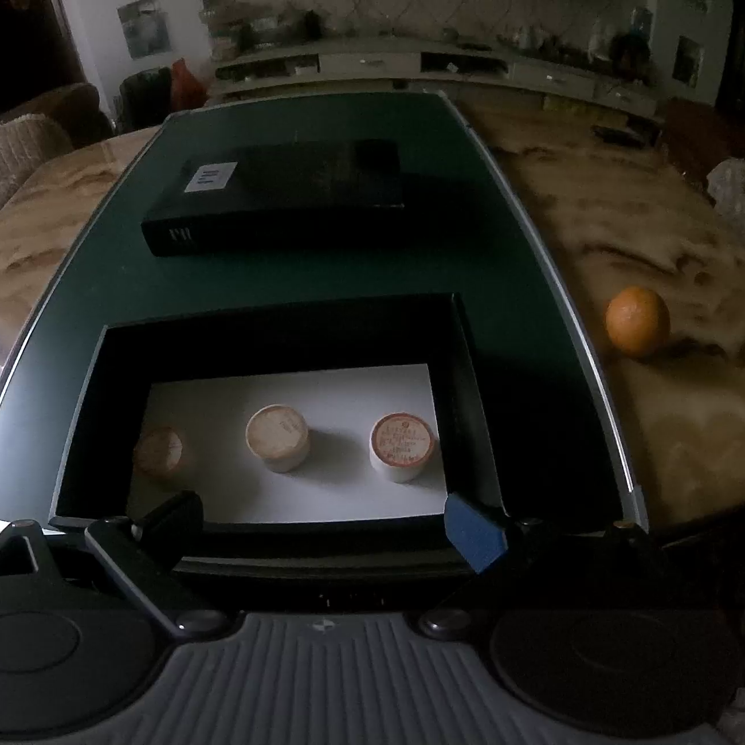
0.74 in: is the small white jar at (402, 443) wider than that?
yes

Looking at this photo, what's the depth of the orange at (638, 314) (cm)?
Depth: 28.1 cm.

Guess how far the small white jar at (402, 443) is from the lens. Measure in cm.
25.4 cm.

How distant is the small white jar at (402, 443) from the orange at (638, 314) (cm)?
About 23.5 cm.

